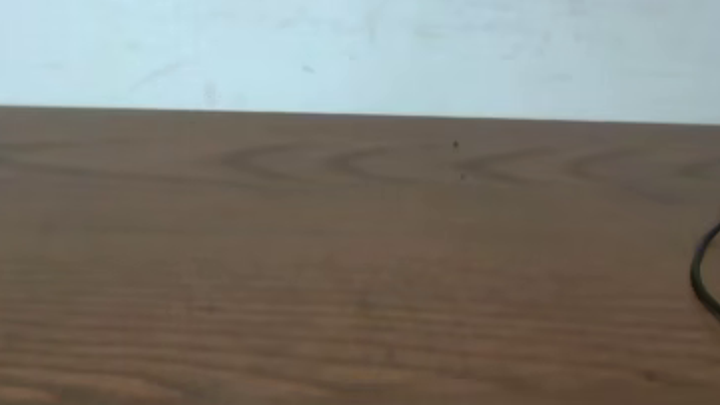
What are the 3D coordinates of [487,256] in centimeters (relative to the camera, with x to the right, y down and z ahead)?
(8.4, 3.6, 42.7)

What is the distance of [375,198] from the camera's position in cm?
48.2

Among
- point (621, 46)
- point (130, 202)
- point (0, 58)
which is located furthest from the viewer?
point (621, 46)

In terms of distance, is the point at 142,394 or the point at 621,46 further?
the point at 621,46

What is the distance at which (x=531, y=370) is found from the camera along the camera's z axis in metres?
0.339

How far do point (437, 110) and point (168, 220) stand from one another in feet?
0.980

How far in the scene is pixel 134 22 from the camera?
0.555 m

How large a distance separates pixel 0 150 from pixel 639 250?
48.4cm

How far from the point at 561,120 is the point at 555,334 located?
1.079 feet

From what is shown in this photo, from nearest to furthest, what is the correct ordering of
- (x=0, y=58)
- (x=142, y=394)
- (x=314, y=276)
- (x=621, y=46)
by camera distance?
(x=142, y=394) → (x=314, y=276) → (x=0, y=58) → (x=621, y=46)

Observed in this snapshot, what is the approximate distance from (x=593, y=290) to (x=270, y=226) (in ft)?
0.700

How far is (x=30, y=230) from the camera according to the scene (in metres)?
0.417

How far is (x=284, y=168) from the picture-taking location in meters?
0.513

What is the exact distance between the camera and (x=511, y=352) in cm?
35.0

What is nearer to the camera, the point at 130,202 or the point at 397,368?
the point at 397,368

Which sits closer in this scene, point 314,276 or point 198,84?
point 314,276

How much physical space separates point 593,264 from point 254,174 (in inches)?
10.06

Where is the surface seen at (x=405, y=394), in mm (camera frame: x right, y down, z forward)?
(23, 95, 318)

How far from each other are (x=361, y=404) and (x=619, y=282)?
19.9 cm

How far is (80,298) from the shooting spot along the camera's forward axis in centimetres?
36.2

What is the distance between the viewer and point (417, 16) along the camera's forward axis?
0.583m

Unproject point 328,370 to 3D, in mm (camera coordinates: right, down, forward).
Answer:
(-16, 86, 327)

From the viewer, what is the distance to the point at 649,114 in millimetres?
661
